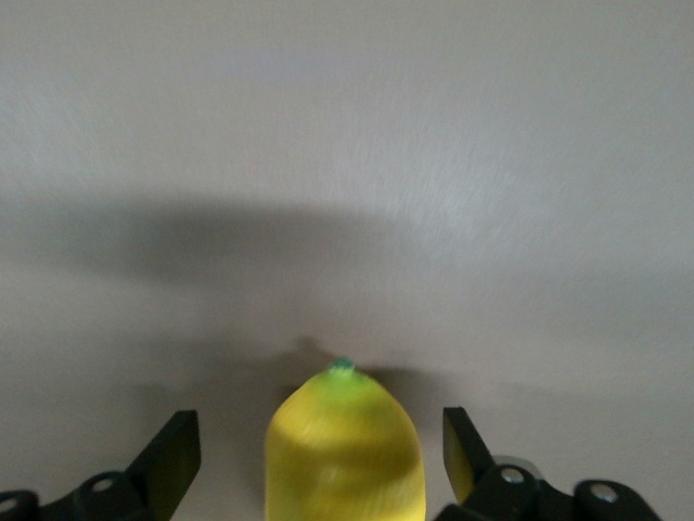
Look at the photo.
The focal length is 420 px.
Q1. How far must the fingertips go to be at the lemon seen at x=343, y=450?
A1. 32 mm

